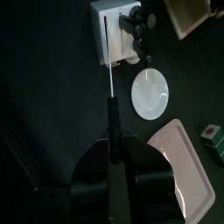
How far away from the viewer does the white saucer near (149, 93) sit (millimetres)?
341 millimetres from the camera.

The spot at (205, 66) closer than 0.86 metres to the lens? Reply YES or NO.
YES.

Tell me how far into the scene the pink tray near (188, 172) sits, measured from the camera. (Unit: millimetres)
Roughly 362 millimetres.

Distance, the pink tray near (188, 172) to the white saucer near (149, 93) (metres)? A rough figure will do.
It's about 0.19 metres.

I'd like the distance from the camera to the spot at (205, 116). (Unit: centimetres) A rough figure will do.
About 36 centimetres.

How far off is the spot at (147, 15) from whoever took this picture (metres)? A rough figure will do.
Close to 0.18 metres.

